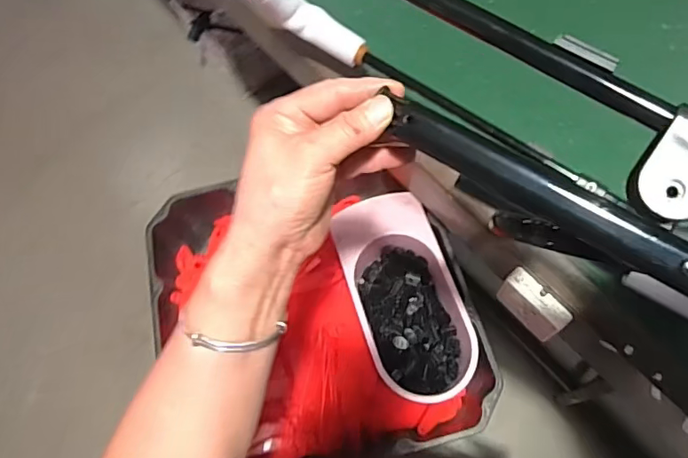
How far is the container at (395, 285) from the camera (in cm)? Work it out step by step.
Edge pixels: (368, 197), (444, 399)
Physical size ~ 33.0 cm
Size in the image = sqrt((444 - 368)**2 + (399 - 197)**2) = 216 px
Focal length ~ 520 px
Distance = focal length * physical size / size in the image = 520 * 33.0 / 216 = 79.4 cm
